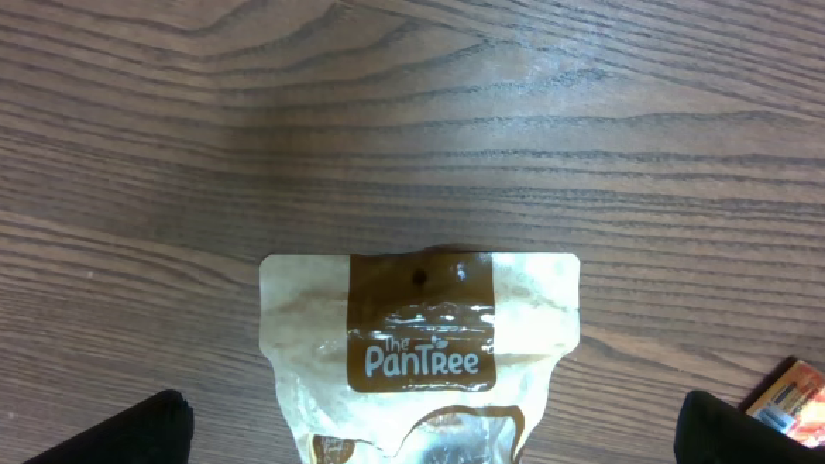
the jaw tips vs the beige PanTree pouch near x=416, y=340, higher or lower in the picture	lower
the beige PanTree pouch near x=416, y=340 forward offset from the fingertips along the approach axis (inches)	4
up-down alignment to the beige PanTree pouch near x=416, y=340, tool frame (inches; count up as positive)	-2
